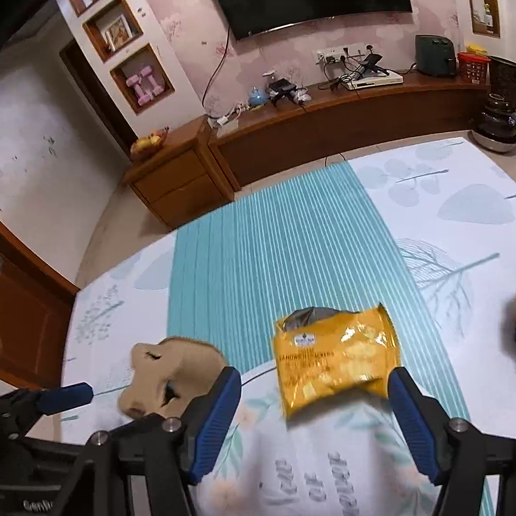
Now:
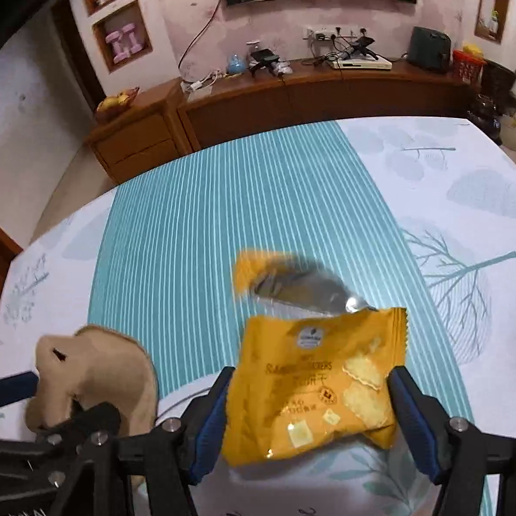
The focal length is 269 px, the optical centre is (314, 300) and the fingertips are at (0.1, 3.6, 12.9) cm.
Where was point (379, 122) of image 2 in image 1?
[384, 158]
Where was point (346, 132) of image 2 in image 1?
[356, 171]
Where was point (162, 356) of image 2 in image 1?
[231, 354]
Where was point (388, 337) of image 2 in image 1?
[383, 327]
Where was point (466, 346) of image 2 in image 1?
[451, 333]
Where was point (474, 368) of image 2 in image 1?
[459, 350]
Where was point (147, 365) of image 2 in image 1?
[221, 360]
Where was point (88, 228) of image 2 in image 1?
[156, 263]
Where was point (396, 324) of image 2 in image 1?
[385, 318]
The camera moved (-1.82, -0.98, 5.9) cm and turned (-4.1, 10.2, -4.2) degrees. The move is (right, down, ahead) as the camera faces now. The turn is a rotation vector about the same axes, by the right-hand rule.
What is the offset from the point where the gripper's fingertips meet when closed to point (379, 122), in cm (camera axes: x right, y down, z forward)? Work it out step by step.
Match in image 1: (384, 158)
Lens distortion: large, but it has little effect on this depth
Corrected for the turn = (384, 158) rotated by (4.1, -10.2, 4.2) degrees = (347, 142)
Shift in x = 347 - 379 = -32 px
Pixels from centre = 347 - 314 = 33 px
Depth = (focal length * move right - pixels from centre * move ahead) / shift = (269 * (-1.82) - 33 * 5.9) / (-32) = (-489.58 - 194.7) / (-32) = -684.28 / (-32) = 21.4 cm
Right of the camera ~ 6.4 cm
Down from the camera ~ -17.3 cm
From the fingertips = (right, down, depth) - fingertips = (6.4, -17.3, 21.4) - (0.1, 3.6, 12.9) = (6.3, -20.9, 8.5) cm
Between the fingers? no
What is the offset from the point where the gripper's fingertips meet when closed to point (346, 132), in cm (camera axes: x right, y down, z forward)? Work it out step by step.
Match in image 1: (356, 171)
Lens distortion: large, but it has little effect on this depth
Corrected for the turn = (356, 171) rotated by (4.1, -10.2, 4.2) degrees = (319, 150)
Shift in x = 319 - 346 = -27 px
Pixels from centre = 319 - 314 = 5 px
Depth = (focal length * move right - pixels from centre * move ahead) / shift = (269 * (-1.82) - 5 * 5.9) / (-27) = (-489.58 - 29.5) / (-27) = -519.08 / (-27) = 19.2 cm
Right of the camera ~ 2.7 cm
Down from the camera ~ -14.1 cm
From the fingertips = (right, down, depth) - fingertips = (2.7, -14.1, 19.2) - (0.1, 3.6, 12.9) = (2.6, -17.7, 6.3) cm
Between the fingers? no
